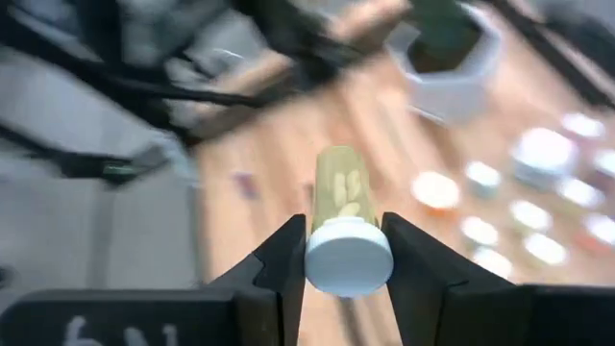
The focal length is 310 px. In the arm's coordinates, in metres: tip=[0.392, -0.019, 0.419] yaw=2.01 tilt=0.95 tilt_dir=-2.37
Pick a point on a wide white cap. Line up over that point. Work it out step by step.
Wide white cap: pixel (349, 256)
Where the gripper would land: (340, 228)
Offset right in the image: about 0.008 m
Offset up in the image: about -0.015 m
Image right, in the arm's axes = (cos(yaw), sin(yaw)) = (cos(2.01), sin(2.01)) = (-0.425, 0.905)
Image up, in the arm's axes = (-sin(yaw), cos(yaw)) = (-0.905, -0.425)
Move = offset right * image right + offset up * image up = 0.008 * (-0.425, 0.905) + (-0.015) * (-0.905, -0.425) = (0.010, 0.014) m
New position = tip + move = (0.392, -0.019) + (0.010, 0.014) = (0.402, -0.005) m
Length of the move = sqrt(0.010^2 + 0.014^2) = 0.017 m
Lined up already (within 0.02 m)? 0.017 < 0.02, so yes
